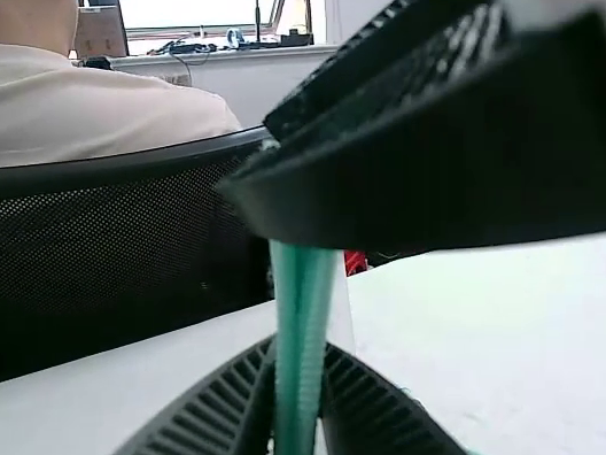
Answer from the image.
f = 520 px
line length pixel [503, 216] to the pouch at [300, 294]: 5.9 centimeters.
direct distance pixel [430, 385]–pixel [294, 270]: 24.4 centimeters.
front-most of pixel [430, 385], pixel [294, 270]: Pixel [294, 270].
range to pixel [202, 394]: 10.7 centimeters.
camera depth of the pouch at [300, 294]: 11.2 centimeters.
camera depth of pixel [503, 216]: 6.1 centimeters.
